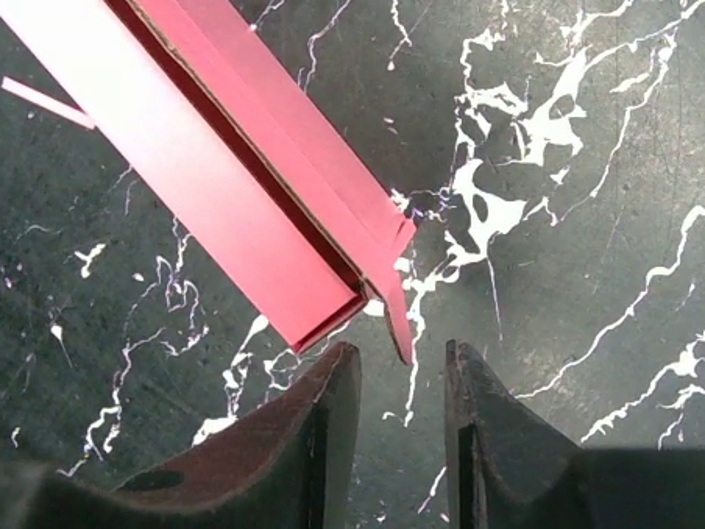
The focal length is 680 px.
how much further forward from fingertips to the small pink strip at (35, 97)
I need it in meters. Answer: 0.120 meters.
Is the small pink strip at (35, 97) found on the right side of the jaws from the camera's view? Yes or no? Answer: No.
